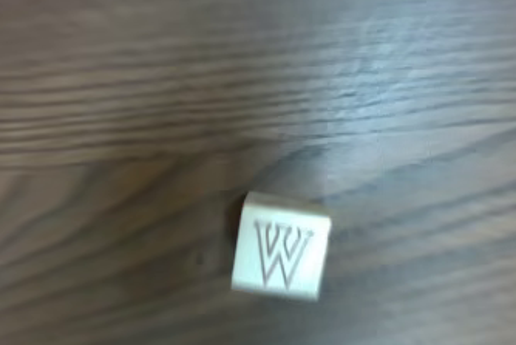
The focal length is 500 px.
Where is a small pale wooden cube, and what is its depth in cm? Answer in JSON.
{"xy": [283, 235], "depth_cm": 16.9}
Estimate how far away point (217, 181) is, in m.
0.196
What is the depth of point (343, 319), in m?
0.209
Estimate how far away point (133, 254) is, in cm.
20.3
